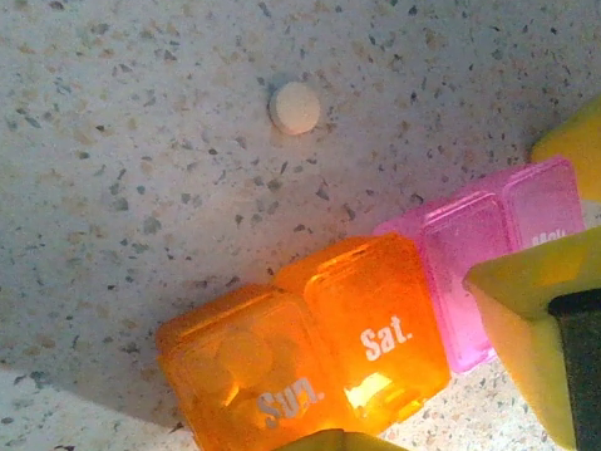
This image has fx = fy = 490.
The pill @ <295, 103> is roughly 1.1 centimeters across.
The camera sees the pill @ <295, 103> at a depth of 11.0 centimeters.
